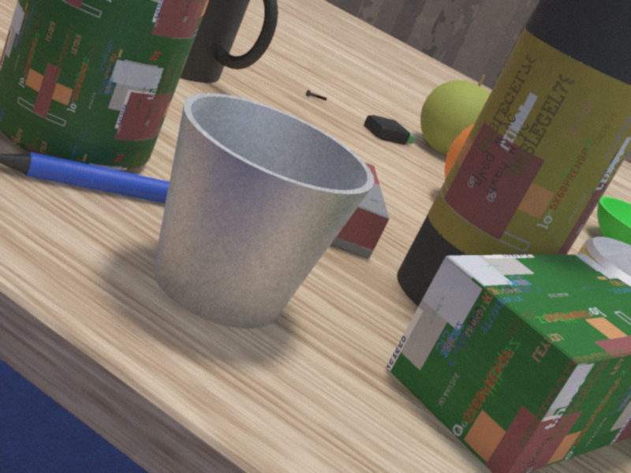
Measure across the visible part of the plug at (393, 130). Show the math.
Physical size ~ 4.4 cm
Endpoints: (363, 123), (414, 136)
Apparent size = sqrt((414 - 363)**2 + (136 - 123)**2) = 53 px
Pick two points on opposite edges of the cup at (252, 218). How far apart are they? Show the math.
Physical size ~ 7.1 cm
Endpoints: (170, 178), (323, 254)
Apparent size = sqrt((323 - 170)**2 + (254 - 178)**2) = 171 px
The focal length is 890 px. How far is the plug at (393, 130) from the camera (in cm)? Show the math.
Depth = focal length * physical size / apparent size = 890 * 4.4 / 53 = 73.9 cm
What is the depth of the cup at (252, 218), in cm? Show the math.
Depth = focal length * physical size / apparent size = 890 * 7.1 / 171 = 37.0 cm
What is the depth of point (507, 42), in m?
3.94
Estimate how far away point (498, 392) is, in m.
0.36
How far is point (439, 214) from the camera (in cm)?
47.0
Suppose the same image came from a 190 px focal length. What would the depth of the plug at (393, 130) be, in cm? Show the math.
Depth = focal length * physical size / apparent size = 190 * 4.4 / 53 = 15.8 cm
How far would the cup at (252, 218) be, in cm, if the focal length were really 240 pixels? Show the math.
Depth = focal length * physical size / apparent size = 240 * 7.1 / 171 = 10.0 cm
